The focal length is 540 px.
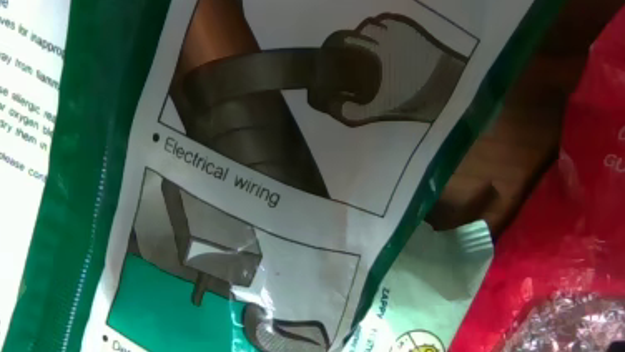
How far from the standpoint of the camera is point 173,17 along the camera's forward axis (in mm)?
94

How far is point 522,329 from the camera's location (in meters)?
0.130

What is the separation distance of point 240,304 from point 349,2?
0.059 metres

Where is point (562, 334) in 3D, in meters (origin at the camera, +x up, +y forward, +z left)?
(-0.038, 0.126, -0.060)

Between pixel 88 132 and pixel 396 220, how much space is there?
0.062 metres

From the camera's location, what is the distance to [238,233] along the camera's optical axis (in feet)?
0.328

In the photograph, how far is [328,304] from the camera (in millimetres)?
106

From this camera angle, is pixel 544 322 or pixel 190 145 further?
pixel 544 322

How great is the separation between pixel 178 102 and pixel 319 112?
0.025 m

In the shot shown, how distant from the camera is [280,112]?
0.096 m

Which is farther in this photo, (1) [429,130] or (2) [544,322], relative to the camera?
(2) [544,322]

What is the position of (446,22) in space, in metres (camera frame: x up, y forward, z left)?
(0.027, 0.096, -0.023)

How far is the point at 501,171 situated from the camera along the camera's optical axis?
0.140m

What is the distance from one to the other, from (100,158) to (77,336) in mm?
40

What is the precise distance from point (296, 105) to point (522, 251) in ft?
0.228

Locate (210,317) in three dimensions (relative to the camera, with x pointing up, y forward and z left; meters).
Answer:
(-0.028, 0.104, 0.020)

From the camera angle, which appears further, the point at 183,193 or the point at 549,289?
the point at 549,289

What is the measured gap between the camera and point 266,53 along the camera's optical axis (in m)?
0.094

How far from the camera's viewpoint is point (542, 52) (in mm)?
132

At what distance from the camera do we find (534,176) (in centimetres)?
14.1

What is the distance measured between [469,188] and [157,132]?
8.2 cm
